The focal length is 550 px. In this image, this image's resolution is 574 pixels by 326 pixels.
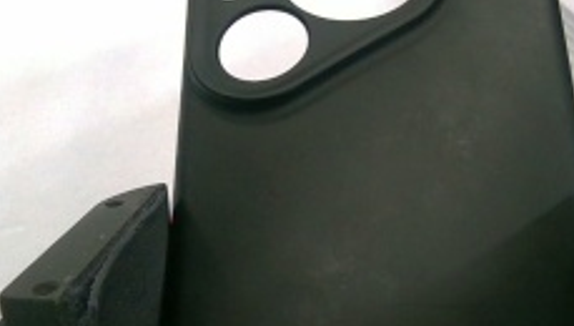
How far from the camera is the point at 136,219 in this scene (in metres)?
0.09

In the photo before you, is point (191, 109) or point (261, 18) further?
point (261, 18)

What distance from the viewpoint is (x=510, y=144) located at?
9.5 centimetres

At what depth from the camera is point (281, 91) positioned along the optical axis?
0.345 feet

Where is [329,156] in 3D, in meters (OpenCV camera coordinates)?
(0.008, -0.001, 0.099)

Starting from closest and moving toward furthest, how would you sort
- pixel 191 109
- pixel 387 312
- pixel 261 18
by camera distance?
pixel 387 312 → pixel 191 109 → pixel 261 18

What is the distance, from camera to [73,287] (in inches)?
2.65

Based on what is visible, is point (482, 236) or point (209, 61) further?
point (209, 61)

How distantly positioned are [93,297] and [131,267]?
0.47 inches

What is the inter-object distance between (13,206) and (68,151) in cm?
2.6

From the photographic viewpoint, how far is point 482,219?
90mm

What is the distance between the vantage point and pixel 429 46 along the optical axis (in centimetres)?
10.5

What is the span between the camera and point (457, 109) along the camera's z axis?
9.9cm

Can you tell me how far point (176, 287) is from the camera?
0.310 ft

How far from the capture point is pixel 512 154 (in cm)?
9.4

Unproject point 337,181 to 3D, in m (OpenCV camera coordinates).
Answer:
(0.009, 0.003, 0.097)

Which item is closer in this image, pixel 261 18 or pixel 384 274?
pixel 384 274

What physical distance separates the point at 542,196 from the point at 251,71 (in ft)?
0.53

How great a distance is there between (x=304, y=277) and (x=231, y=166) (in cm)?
2.5

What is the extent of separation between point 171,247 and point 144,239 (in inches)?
0.46

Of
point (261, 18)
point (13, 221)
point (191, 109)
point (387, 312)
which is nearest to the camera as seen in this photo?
point (387, 312)

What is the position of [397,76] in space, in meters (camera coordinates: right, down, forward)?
(0.021, -0.016, 0.104)

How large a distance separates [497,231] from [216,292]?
0.160 ft
